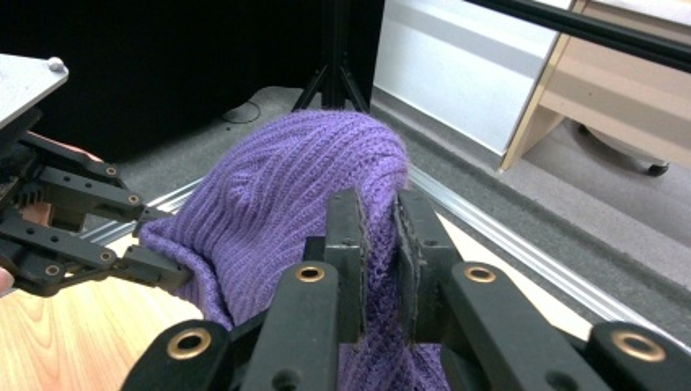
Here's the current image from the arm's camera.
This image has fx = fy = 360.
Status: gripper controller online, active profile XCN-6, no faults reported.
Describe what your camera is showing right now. Two black grippers, one in front and one at the left, are holding a purple ribbed knit item above a light wooden surface, with a grey floor and furniture behind.
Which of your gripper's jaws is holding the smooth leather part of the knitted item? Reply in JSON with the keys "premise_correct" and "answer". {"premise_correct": false, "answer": "The item has no smooth leather part in view; it is ribbed knit fabric, and it is pinched between both jaws."}
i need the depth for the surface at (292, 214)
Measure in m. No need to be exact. 0.14 m
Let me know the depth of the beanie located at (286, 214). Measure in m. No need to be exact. 0.15 m
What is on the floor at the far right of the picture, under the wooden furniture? It is a caster wheel.
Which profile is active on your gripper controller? The active profile is XCN-6.
